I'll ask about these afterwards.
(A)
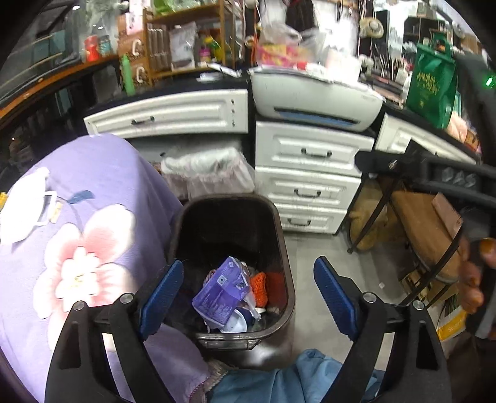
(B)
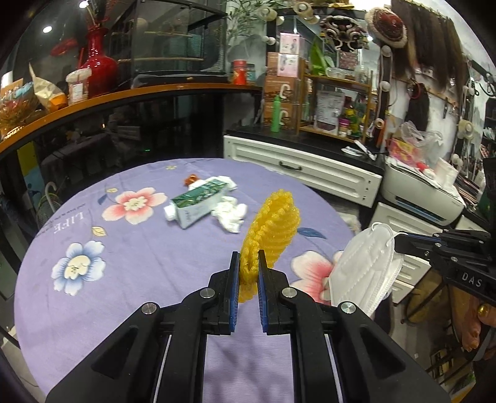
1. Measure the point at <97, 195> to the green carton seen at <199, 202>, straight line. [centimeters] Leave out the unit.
35.9
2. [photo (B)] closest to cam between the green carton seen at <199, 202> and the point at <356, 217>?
green carton seen at <199, 202>
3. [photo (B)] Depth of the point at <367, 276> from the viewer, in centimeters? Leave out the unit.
14.2
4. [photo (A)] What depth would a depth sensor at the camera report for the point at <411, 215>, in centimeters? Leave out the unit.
49.6
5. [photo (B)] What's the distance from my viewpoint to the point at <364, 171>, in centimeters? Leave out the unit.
63.1
